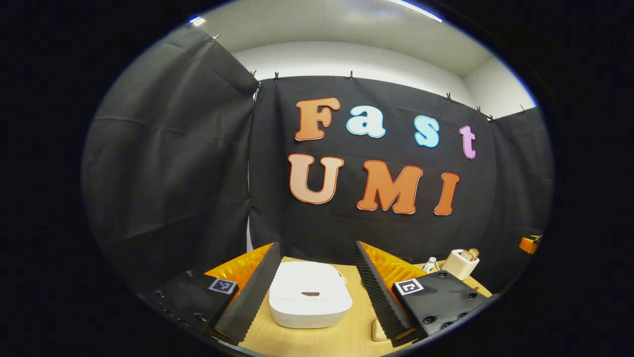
Question: Quick one: the point at <282, 213> nearer the lens than the point at <388, 153>? Yes or no?
Answer: No.

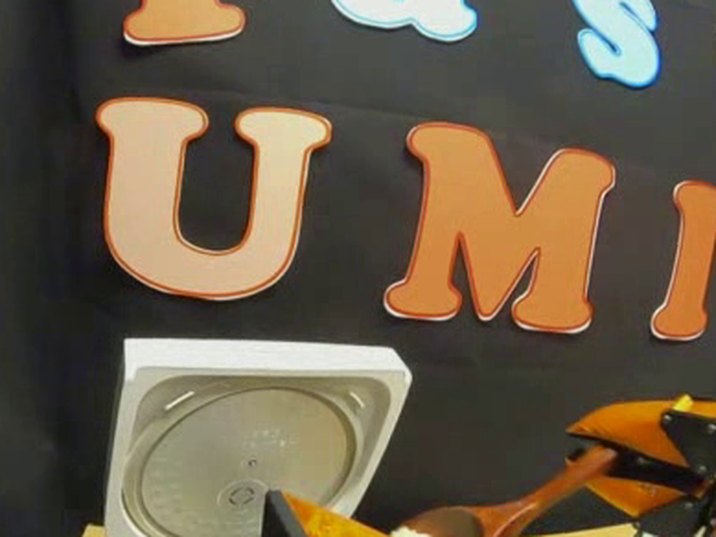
Question: Quick one: the wooden spoon seen at <538, 497> nearer the lens than the point at <43, 203>? Yes or no?
Answer: Yes.

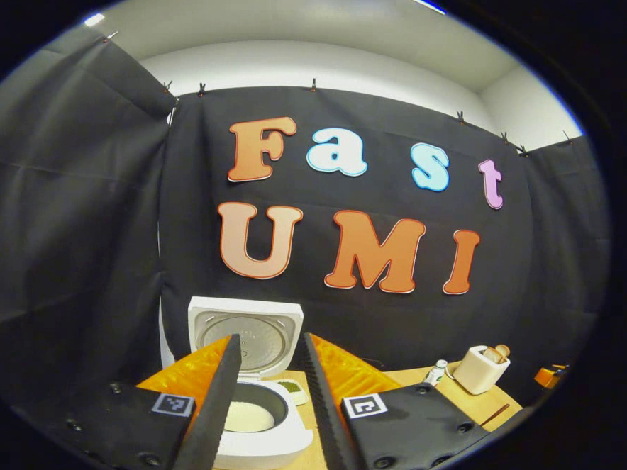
Question: Quick one: the point at <135, 137> nearer the lens than the point at <211, 135>? Yes or no?
Answer: Yes.

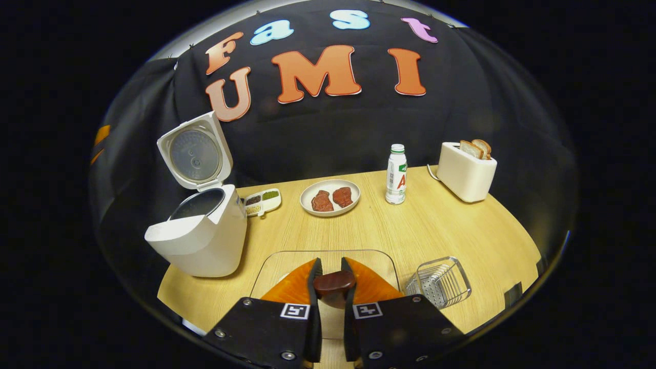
Question: Quick one: the small divided dish seen at <262, 201> nearer the lens than the point at <400, 211>? Yes or no?
Answer: No.

